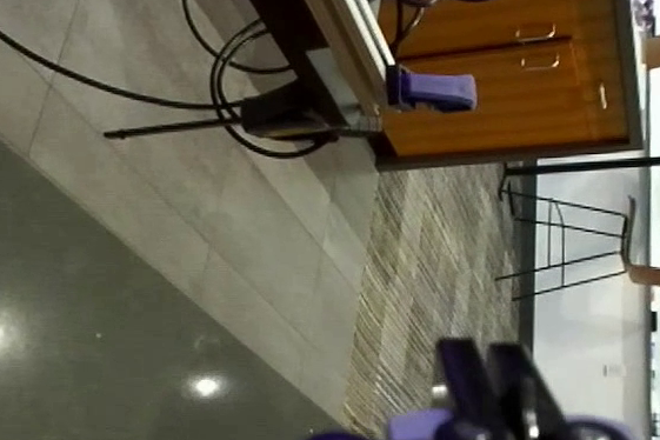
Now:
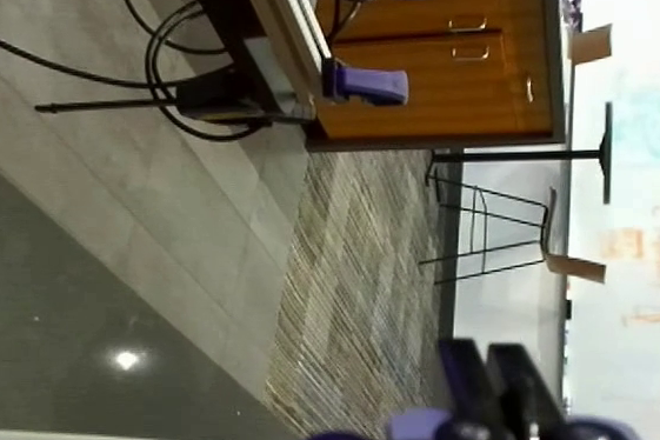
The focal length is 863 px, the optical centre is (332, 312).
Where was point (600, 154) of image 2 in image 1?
out of view
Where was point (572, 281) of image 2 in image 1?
[656, 292]
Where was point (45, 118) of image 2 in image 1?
[116, 146]
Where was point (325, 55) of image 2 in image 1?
[388, 62]
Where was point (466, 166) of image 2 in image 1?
[540, 179]
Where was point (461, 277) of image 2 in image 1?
[540, 291]
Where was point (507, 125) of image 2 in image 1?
[581, 133]
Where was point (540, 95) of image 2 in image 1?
[614, 102]
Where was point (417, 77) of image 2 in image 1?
[485, 86]
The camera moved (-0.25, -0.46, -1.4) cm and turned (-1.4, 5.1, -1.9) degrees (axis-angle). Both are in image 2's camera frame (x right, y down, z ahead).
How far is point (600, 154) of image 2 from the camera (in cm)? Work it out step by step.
Same point in image 1: out of view, so can't triangulate
Depth by eye: about 494.2 cm
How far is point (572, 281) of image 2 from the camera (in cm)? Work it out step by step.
Same point in image 1: (656, 292)
Lens distortion: small
With the camera's turn undone = (656, 292) rotated by (1.4, -5.1, 1.9) degrees = (572, 281)
Shift in x = 572 - 572 = 0 px, too small to triangulate
Depth by eye: about 521.3 cm
